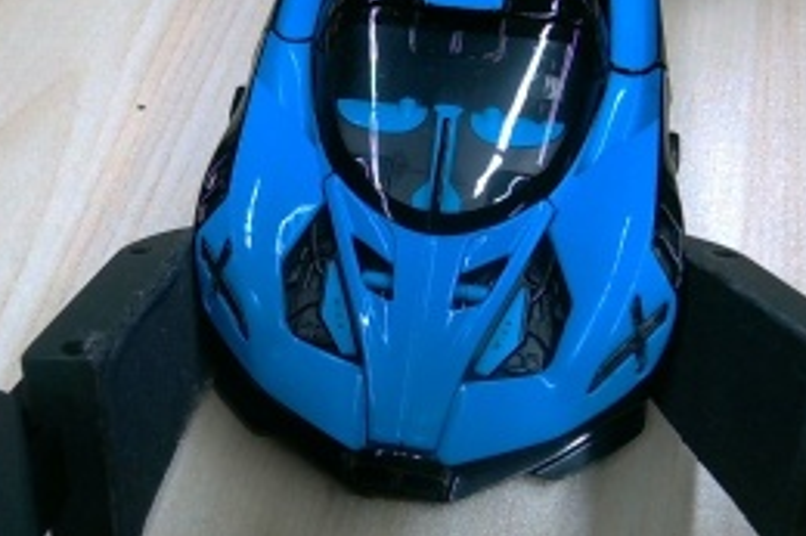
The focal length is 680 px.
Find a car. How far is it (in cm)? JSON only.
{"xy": [438, 215], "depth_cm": 8.7}
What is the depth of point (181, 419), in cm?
8.3
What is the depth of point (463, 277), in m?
0.090
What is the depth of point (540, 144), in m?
0.092
